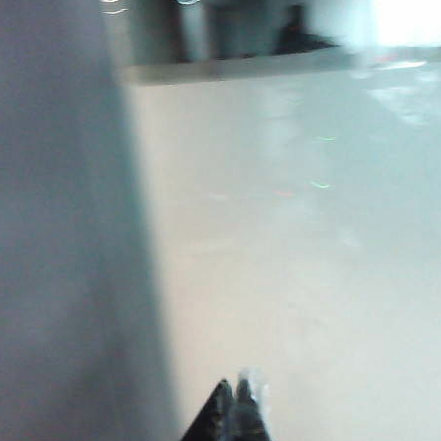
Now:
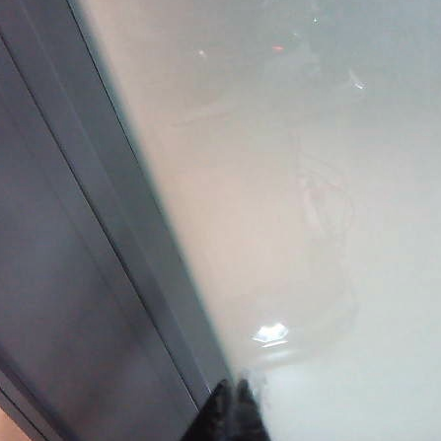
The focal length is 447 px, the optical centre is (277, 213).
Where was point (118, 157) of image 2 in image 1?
[149, 311]
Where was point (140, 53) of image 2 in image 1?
[186, 235]
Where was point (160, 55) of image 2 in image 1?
[202, 239]
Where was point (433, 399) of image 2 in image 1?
out of view
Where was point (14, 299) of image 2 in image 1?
[20, 422]
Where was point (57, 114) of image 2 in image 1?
[110, 274]
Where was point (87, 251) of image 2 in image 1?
[99, 386]
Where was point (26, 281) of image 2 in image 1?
[36, 407]
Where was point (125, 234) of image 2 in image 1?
[138, 376]
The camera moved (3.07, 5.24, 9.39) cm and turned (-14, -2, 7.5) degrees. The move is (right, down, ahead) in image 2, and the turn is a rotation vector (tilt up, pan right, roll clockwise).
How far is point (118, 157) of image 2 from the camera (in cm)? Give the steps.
Same point in image 1: (149, 311)
Lens distortion: small
Without the rotation = (149, 311) rotated by (14, 2, -7.5) degrees = (175, 214)
Shift in x = 175 - 118 = 57 px
Pixels from centre = 175 - 277 = -102 px
Depth = (focal length * move right - pixels from centre * move ahead) / shift = (447 * 3.07 - (-102) * 9.39) / 57 = (1372.29 - (-957.78)) / 57 = 2330.07 / 57 = 40.9 cm
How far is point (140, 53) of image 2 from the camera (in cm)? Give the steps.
Same point in image 1: (186, 235)
Lens distortion: small
Without the rotation = (186, 235) rotated by (14, 2, -7.5) degrees = (197, 136)
Shift in y = 136 - 53 = 83 px
Pixels from centre = 136 - 213 = -77 px
Depth = (focal length * move down - pixels from centre * move ahead) / shift = (447 * 5.24 - (-77) * 9.39) / 83 = (2342.28 - (-723.03)) / 83 = 3065.31 / 83 = 36.9 cm
